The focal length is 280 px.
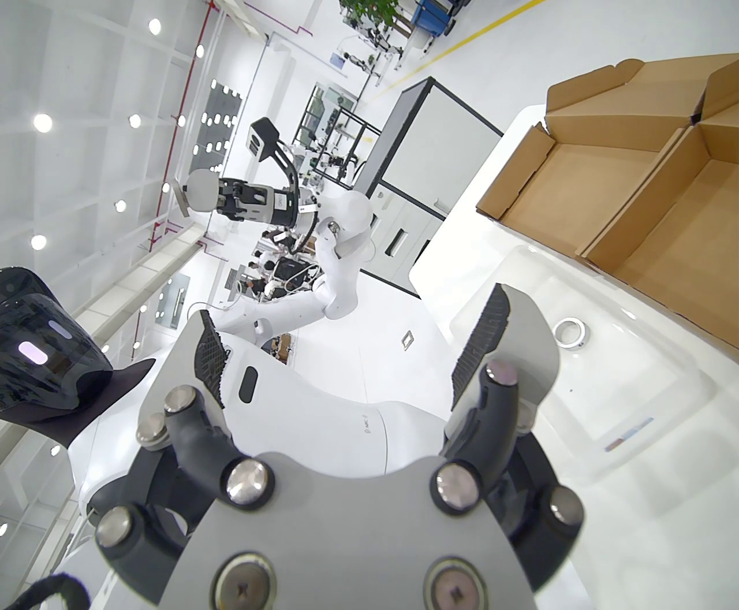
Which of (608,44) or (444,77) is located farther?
(444,77)

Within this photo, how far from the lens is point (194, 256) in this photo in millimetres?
5771

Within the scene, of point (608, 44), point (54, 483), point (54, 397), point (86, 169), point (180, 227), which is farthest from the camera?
point (180, 227)

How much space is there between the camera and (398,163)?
0.974 meters

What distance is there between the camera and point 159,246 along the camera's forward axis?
5595mm

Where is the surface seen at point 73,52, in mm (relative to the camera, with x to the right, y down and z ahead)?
(-3018, -2680, 2650)

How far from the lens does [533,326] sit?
8.1 cm

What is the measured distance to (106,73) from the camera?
315.1 centimetres

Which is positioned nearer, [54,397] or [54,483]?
[54,397]

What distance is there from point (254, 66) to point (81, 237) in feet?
13.452

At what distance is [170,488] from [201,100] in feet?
21.250

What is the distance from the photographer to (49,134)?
9.345ft

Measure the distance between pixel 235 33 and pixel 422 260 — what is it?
20.692 feet

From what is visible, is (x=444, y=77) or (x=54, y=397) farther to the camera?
(x=444, y=77)

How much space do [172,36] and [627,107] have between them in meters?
5.800

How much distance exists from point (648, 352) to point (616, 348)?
3.6 cm

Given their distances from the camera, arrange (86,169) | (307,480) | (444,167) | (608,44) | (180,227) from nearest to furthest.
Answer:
(307,480)
(444,167)
(608,44)
(86,169)
(180,227)

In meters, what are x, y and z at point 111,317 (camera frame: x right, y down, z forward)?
(-3.943, 0.308, 4.470)

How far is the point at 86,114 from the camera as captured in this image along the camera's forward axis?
10.421 feet

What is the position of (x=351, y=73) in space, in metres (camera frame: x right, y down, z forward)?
(-0.015, -4.243, 5.022)

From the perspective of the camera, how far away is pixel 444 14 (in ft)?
13.256

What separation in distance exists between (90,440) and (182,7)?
593.9cm

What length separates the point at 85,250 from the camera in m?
4.108
